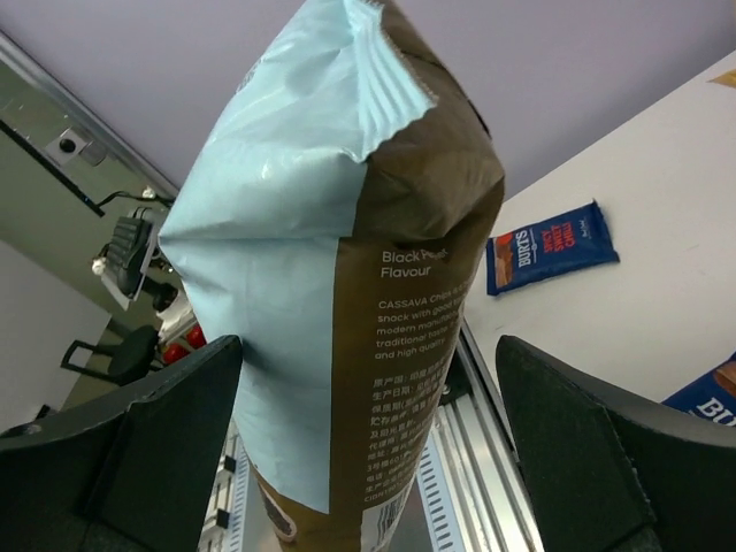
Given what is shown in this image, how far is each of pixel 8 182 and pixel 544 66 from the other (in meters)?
2.604

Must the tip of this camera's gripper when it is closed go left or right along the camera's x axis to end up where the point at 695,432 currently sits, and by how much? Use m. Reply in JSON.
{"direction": "right", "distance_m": 0.049}

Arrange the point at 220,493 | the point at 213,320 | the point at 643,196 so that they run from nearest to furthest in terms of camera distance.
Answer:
the point at 213,320, the point at 643,196, the point at 220,493

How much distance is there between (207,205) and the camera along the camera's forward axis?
4.82 inches

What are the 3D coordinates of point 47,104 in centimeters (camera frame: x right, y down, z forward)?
(-52.7, -28.7, 72.2)

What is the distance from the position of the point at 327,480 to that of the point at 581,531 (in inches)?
3.55

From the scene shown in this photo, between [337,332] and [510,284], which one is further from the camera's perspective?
[510,284]

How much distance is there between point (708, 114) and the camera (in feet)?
2.356

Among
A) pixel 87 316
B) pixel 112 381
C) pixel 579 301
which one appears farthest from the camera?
pixel 87 316

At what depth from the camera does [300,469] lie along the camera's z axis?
0.156 meters

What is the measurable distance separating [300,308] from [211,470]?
0.159 feet

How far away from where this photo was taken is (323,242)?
11.1 centimetres

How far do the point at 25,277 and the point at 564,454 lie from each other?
9.810 ft

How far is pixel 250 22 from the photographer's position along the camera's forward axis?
0.702 meters

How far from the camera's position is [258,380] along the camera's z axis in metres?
0.146

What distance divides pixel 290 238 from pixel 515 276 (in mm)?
656

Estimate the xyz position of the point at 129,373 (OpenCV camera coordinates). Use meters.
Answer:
(-1.133, 0.429, 2.081)

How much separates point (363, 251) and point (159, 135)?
2.653 feet

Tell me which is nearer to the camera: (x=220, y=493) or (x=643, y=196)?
(x=643, y=196)

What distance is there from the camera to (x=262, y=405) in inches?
5.92

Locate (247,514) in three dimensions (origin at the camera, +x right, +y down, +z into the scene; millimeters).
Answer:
(-213, 399, 763)

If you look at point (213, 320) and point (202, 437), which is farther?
point (213, 320)

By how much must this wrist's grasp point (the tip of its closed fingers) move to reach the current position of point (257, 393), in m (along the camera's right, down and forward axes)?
(-0.037, 0.018, 0.001)

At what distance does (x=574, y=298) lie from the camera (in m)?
0.650

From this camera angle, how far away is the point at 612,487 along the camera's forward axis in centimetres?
7.5

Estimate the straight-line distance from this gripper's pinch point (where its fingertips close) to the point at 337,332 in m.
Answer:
0.029

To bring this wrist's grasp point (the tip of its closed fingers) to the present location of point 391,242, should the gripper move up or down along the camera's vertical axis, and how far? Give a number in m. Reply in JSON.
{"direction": "up", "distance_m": 0.029}
